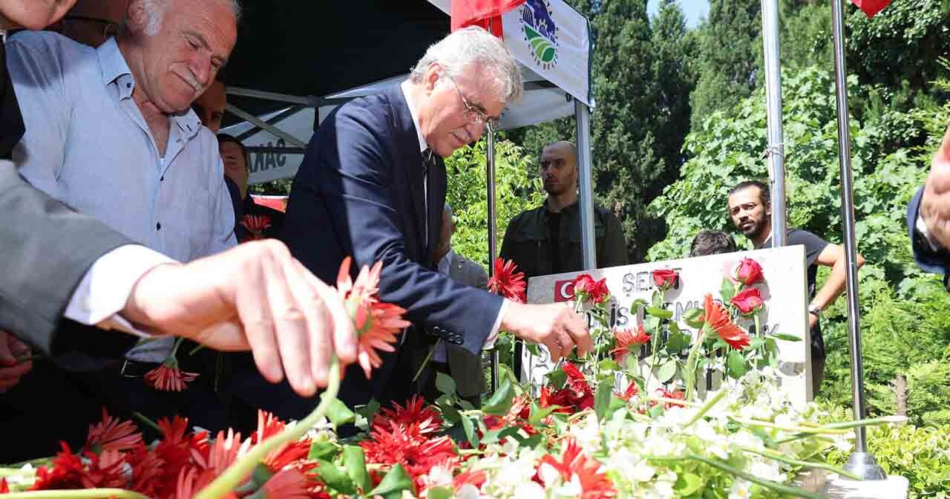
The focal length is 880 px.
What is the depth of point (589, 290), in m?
2.258
